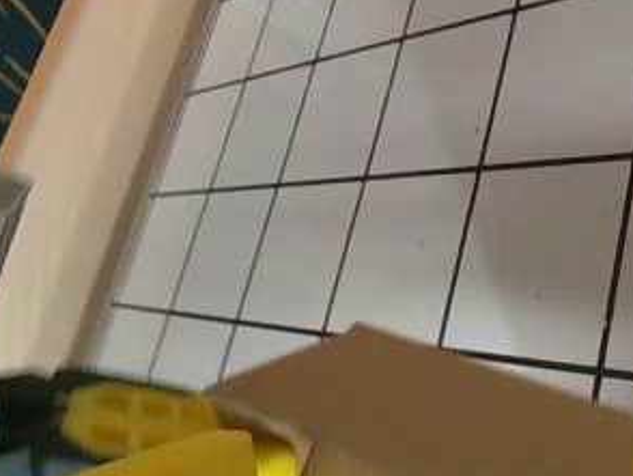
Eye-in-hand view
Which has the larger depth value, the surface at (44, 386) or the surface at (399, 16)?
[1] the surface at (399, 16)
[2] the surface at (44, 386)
[1]
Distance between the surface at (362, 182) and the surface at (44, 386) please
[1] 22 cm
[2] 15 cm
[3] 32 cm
[3]
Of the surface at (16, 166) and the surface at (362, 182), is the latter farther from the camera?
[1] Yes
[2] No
[2]
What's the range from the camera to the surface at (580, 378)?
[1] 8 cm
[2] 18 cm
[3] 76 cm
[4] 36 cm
[4]
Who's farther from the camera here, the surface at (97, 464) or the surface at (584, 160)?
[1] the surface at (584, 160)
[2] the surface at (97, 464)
[1]
